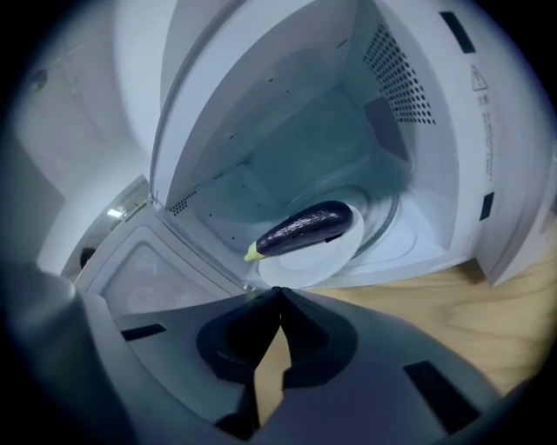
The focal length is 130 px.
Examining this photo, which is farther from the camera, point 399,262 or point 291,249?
point 291,249

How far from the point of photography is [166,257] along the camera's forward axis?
15.6cm

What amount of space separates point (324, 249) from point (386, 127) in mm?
174

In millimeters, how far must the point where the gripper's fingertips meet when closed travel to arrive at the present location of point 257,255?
81

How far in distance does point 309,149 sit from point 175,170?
0.894ft

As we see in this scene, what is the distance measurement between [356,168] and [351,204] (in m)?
0.127

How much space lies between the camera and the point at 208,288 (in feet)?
0.621

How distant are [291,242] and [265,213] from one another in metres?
0.210

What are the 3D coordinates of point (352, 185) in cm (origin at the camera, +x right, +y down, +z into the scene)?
(13.8, -7.2, 23.5)

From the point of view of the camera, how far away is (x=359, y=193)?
20.6 cm

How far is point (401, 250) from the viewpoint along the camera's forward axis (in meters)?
0.099

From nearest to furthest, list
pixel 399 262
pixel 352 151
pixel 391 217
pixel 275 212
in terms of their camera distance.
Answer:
pixel 399 262
pixel 391 217
pixel 352 151
pixel 275 212

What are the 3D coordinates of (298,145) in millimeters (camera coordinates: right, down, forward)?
(36, -178, 277)

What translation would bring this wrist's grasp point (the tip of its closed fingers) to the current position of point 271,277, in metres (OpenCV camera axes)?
(-0.006, 0.017, 0.052)

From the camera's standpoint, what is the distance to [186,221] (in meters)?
0.184

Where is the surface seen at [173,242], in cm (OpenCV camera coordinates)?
(-16.5, 3.0, 16.6)

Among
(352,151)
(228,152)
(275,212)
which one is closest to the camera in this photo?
(228,152)

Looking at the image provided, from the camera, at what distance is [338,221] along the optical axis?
13.1cm

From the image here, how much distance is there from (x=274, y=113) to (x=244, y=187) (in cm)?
17.9

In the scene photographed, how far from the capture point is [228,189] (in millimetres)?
269

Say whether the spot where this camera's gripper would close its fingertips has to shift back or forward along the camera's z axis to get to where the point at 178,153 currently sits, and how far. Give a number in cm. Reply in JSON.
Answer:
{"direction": "back", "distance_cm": 2.5}

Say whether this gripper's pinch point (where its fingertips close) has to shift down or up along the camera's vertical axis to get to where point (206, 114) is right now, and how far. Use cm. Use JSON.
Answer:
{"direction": "up", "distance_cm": 12.3}

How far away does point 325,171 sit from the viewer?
0.310m

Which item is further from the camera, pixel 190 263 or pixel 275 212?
pixel 275 212

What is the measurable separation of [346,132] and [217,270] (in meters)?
0.369

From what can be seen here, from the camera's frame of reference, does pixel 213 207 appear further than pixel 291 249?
Yes

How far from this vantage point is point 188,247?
0.180 m
